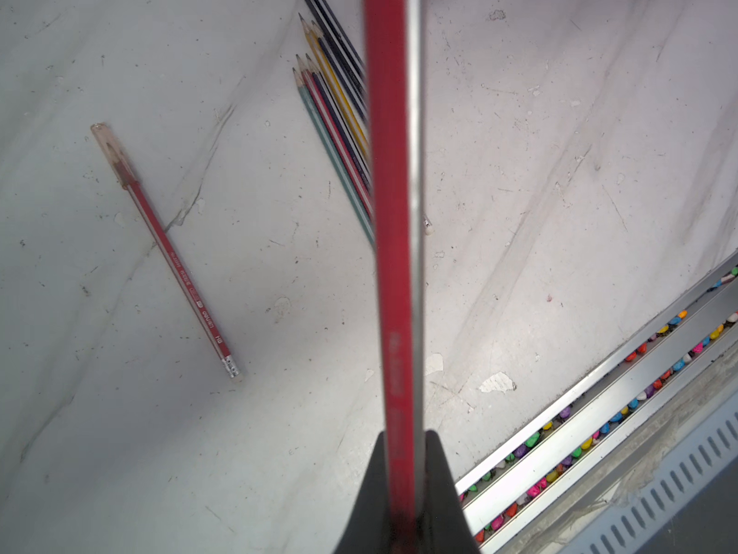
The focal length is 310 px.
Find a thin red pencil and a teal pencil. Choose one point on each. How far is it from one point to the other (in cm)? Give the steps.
Thin red pencil: pixel (106, 139), depth ≈ 22.8 cm
Teal pencil: pixel (300, 83), depth ≈ 24.5 cm
Offset in the image plane ≈ 14.4 cm
Depth offset = 24.5 - 22.8 = 1.7 cm
Straight-line distance = sqrt(offset in the image plane^2 + depth offset^2) = sqrt(14.4^2 + 1.7^2) = 14.5 cm
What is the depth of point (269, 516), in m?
0.224
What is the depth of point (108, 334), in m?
0.221
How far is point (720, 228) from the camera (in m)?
0.282
